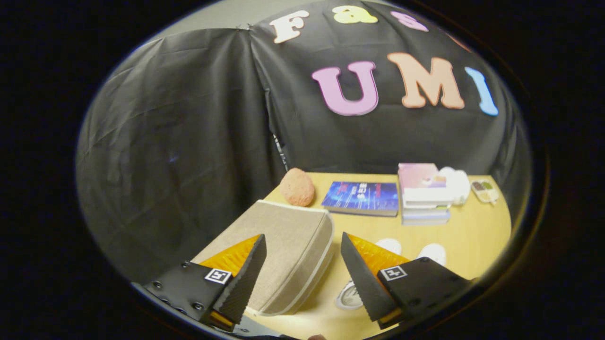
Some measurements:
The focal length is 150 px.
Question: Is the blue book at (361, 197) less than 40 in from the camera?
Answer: Yes

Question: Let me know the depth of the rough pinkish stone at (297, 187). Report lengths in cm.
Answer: ~58.3 cm

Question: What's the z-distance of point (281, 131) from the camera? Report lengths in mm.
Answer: ~904 mm

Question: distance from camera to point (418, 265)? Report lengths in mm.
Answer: ~61 mm

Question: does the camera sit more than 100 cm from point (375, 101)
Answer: No

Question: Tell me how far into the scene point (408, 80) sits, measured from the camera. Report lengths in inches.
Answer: ~17.6 in

